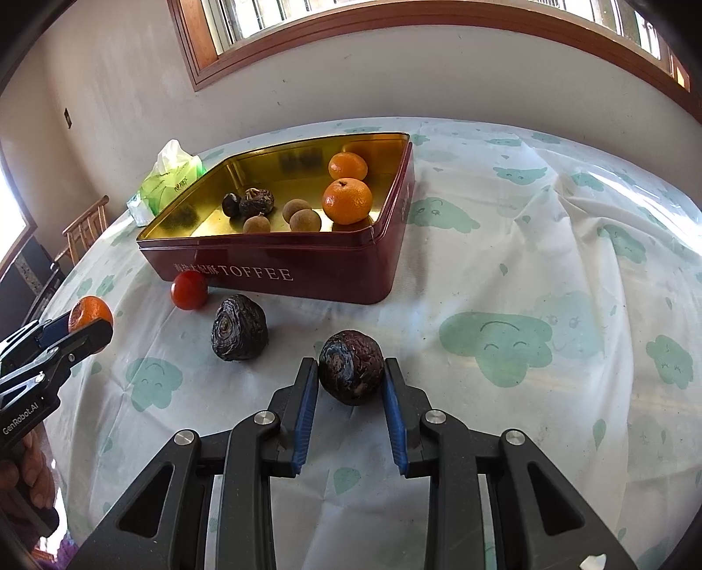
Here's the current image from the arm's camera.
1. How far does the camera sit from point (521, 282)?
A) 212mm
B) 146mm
B
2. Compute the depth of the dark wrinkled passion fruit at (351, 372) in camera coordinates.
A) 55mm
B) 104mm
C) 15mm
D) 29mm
B
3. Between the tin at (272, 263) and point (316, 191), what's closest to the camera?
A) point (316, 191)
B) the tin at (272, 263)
B
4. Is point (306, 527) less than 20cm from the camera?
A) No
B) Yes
B
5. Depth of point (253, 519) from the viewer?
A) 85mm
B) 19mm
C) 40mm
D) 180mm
C
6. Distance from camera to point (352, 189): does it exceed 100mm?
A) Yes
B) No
A
